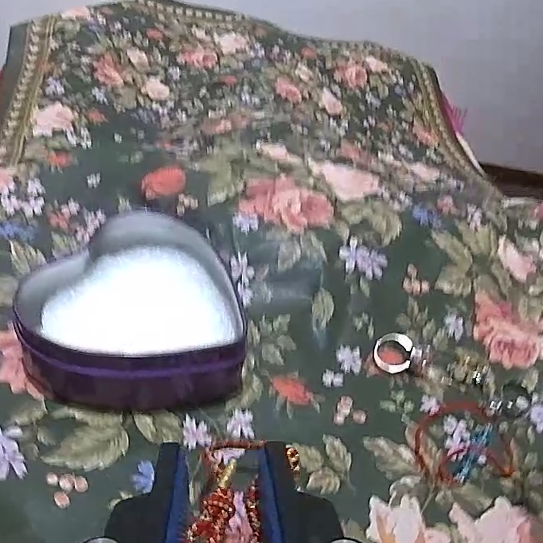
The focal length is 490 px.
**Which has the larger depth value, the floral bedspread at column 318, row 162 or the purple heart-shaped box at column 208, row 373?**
floral bedspread

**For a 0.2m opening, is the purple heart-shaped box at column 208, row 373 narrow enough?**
yes

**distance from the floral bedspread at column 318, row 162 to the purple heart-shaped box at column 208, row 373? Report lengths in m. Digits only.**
0.224

